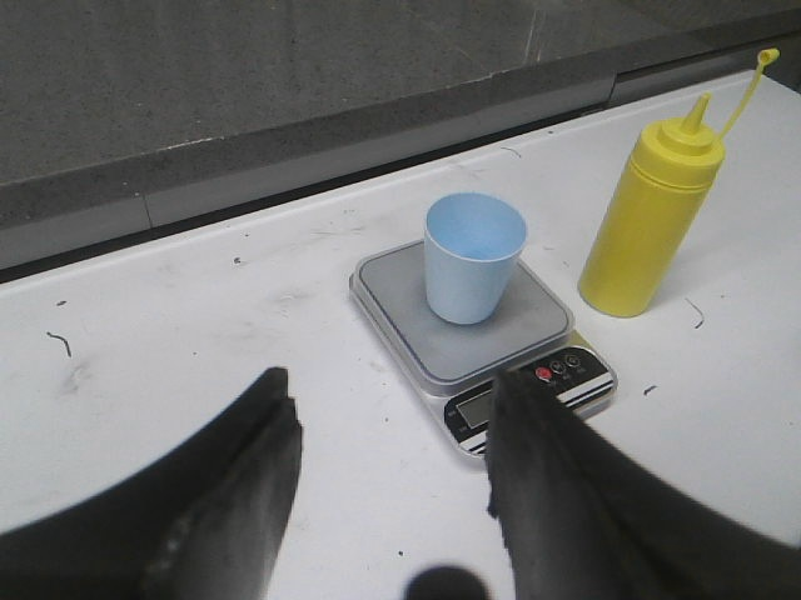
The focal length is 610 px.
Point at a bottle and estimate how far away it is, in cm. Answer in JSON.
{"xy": [677, 156], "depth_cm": 43.4}
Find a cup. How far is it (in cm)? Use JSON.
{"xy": [473, 243], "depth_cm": 48.3}
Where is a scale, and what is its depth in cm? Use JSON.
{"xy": [452, 361], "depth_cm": 45.4}
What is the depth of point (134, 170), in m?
0.522
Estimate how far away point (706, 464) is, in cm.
44.2
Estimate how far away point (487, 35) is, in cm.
71.2
